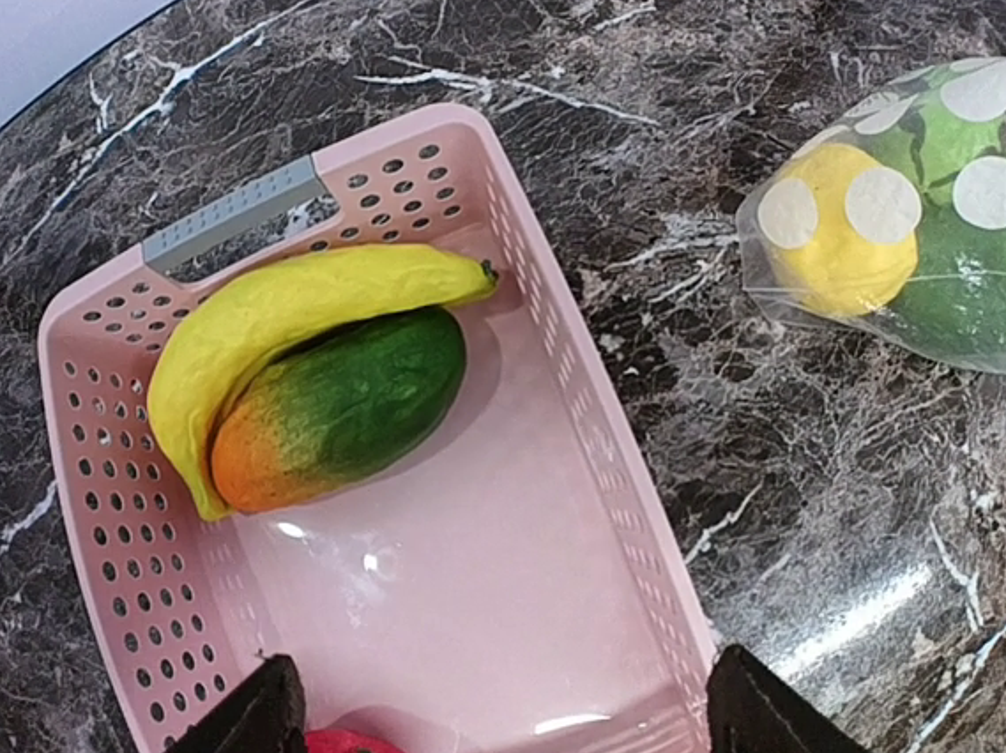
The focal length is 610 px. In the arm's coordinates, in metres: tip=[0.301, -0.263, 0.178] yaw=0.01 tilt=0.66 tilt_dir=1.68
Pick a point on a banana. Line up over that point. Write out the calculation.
Banana: at (297, 317)
Spot straight below the gripper: (536, 577)
Gap right in the image: about -0.083 m
Gap up in the image: about 0.100 m
Image right, in the arm's axes = (cos(yaw), sin(yaw)) = (cos(0.01), sin(0.01)) = (1.000, 0.010)
Image up, in the arm's axes = (-sin(yaw), cos(yaw)) = (-0.010, 1.000)
Move = gap right * image right + gap up * image up = -0.083 * (1.000, 0.010) + 0.100 * (-0.010, 1.000) = (-0.084, 0.099) m
Target = tip + move = (0.301, -0.263) + (-0.084, 0.099) = (0.217, -0.164) m
Length of the move = sqrt((-0.084)^2 + 0.099^2) = 0.130 m
Lined up before moving (within 0.02 m)? 0.130 >= 0.02, so no
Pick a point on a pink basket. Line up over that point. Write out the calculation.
Pink basket: at (520, 207)
Spot straight below the gripper: (536, 577)
Gap right in the image: about 0.002 m
Gap up in the image: about 0.127 m
Image right, in the arm's axes = (cos(yaw), sin(yaw)) = (cos(0.01), sin(0.01)) = (1.000, 0.010)
Image up, in the arm's axes = (-sin(yaw), cos(yaw)) = (-0.010, 1.000)
Move = gap right * image right + gap up * image up = 0.002 * (1.000, 0.010) + 0.127 * (-0.010, 1.000) = (0.001, 0.127) m
Target = tip + move = (0.301, -0.263) + (0.001, 0.127) = (0.302, -0.136) m
Length of the move = sqrt(0.001^2 + 0.127^2) = 0.127 m
Lined up before moving (within 0.02 m)? 0.127 >= 0.02, so no
